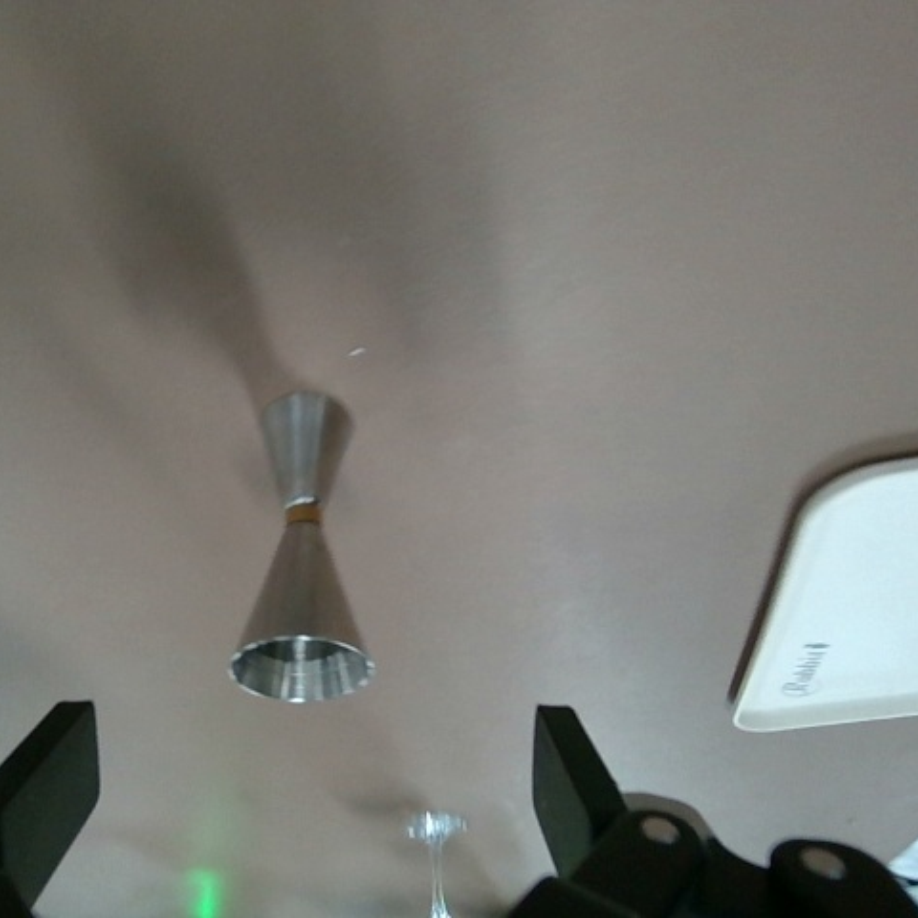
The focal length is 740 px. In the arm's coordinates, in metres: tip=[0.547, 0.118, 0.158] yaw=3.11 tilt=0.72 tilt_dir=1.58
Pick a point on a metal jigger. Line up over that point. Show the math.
Metal jigger: at (293, 664)
Where the gripper would land: (314, 316)
Gap right in the picture ≈ -0.012 m
Gap up in the picture ≈ -0.073 m
Picture right, in the arm's axes = (cos(yaw), sin(yaw)) = (cos(3.11), sin(3.11)) = (-1.000, 0.032)
Picture up, in the arm's axes = (-sin(yaw), cos(yaw)) = (-0.032, -1.000)
Move = gap right × picture right + gap up × picture up = -0.012 × (-1.000, 0.032) + (-0.073) × (-0.032, -1.000) = (0.014, 0.073) m
Goal = tip + move = (0.547, 0.118) + (0.014, 0.073) = (0.561, 0.191) m
Length of the move = √(0.014² + 0.073²) = 0.074 m
Lined up to begin with (within 0.02 m)? 0.074 ≥ 0.02, so no
